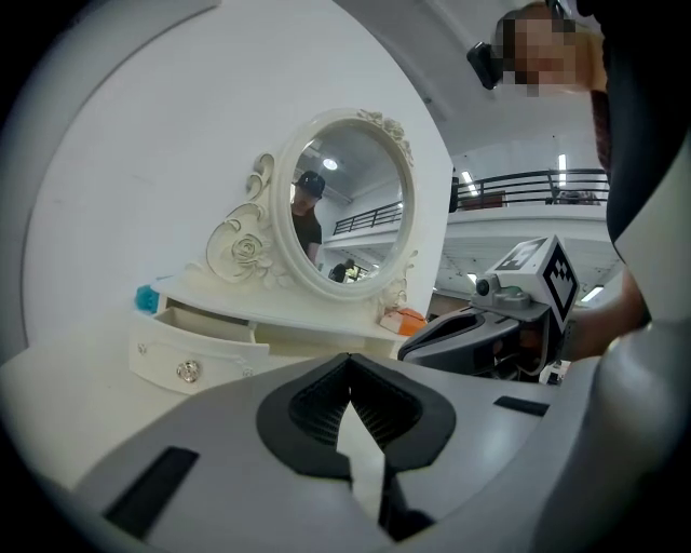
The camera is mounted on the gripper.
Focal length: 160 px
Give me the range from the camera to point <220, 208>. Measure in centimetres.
The camera is separated from point <220, 208> by 29.0cm.
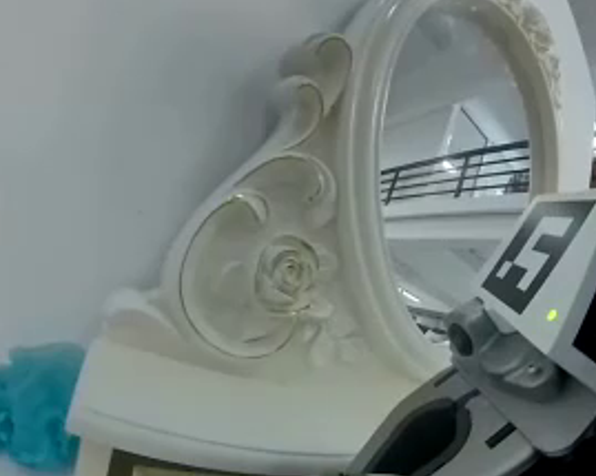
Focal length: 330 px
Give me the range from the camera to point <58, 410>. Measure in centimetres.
The camera is separated from point <58, 410> by 17.0cm.
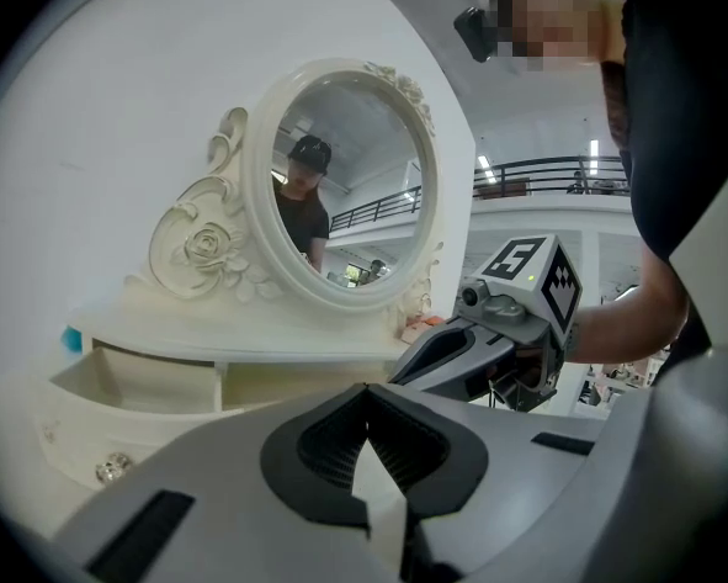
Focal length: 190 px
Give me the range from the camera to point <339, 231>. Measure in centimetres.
The camera is separated from point <339, 231> by 38.9cm.
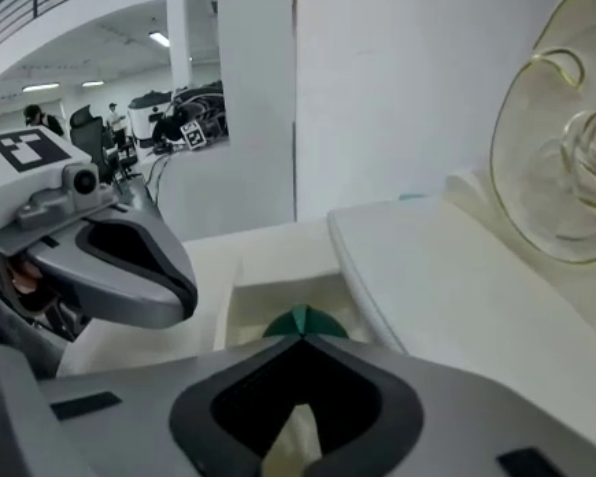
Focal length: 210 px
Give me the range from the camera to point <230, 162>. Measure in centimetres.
The camera is separated from point <230, 162> by 74.2cm.
